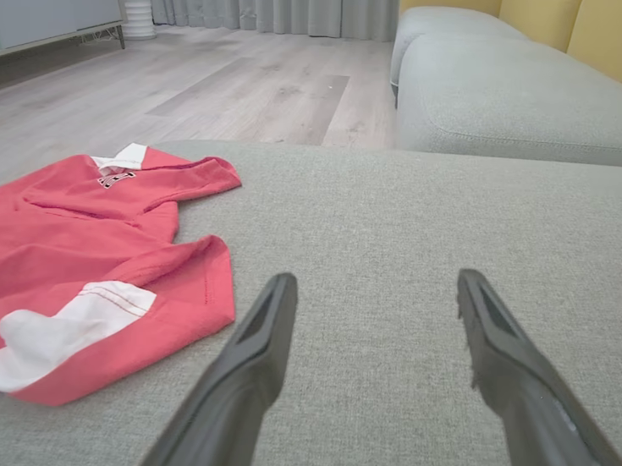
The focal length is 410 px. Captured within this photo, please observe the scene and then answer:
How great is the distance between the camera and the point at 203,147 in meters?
0.517

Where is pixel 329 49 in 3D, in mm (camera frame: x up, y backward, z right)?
(1372, -3144, 145)

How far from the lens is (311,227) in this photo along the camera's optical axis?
329 millimetres

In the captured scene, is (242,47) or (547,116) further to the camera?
(242,47)

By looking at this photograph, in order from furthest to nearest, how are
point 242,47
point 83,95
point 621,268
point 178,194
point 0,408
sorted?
point 242,47
point 83,95
point 178,194
point 621,268
point 0,408

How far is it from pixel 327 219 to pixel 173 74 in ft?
7.517

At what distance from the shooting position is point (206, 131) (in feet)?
5.293

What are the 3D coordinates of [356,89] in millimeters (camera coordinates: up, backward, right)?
(753, -2181, 242)

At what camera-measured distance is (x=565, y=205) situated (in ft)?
1.130

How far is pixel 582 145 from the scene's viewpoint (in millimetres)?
629

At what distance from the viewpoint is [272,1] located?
362.6cm

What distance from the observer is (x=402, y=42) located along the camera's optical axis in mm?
1767

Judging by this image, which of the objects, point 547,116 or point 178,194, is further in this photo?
point 547,116

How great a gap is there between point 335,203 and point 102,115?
1685mm

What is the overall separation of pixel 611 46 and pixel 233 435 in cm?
153.0

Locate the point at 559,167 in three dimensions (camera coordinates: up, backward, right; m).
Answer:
(0.074, -0.429, 0.277)

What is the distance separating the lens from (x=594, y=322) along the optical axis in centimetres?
22.9

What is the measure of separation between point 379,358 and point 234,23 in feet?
13.395

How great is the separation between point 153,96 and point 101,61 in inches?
35.26

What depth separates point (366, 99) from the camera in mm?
2021

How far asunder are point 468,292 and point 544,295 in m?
0.197

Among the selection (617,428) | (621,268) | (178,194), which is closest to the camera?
(617,428)

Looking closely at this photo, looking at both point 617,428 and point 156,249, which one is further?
point 156,249
